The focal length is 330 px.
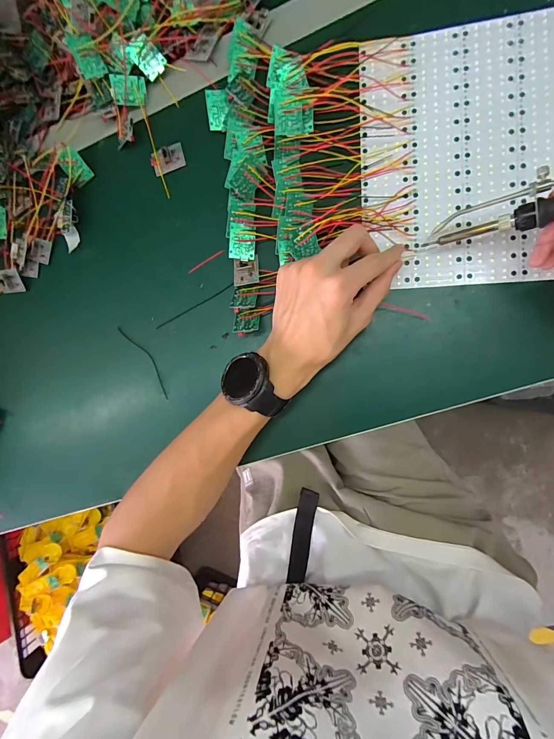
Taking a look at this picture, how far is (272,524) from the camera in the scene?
45.6cm

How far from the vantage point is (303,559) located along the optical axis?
432 millimetres

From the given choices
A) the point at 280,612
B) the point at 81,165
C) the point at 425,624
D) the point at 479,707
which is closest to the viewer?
the point at 479,707

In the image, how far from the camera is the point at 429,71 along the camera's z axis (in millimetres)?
316

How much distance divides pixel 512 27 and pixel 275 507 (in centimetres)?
56.7

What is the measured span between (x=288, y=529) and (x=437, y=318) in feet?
1.07

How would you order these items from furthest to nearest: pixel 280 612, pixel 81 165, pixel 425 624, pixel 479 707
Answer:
pixel 81 165 → pixel 280 612 → pixel 425 624 → pixel 479 707

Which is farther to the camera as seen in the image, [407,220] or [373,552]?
[373,552]

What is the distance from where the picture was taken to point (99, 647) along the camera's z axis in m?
0.24

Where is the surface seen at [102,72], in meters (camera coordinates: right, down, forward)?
(-0.186, -0.318, 0.356)

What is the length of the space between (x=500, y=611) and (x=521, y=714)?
0.545 ft

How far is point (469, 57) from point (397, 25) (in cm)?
7.6

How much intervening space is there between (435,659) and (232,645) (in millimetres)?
181

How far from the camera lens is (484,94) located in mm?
306

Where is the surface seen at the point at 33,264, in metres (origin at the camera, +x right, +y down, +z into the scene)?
(-0.287, -0.124, 0.392)

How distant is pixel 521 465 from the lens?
0.97 m

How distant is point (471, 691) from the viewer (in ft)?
0.80

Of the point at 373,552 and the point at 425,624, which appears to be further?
the point at 373,552

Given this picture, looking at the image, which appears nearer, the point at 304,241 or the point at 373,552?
the point at 304,241

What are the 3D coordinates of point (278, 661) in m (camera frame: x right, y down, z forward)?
(0.001, 0.239, 0.273)

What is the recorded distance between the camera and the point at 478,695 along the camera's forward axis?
0.24 metres

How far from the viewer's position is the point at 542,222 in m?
0.25

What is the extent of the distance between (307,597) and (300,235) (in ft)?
1.24
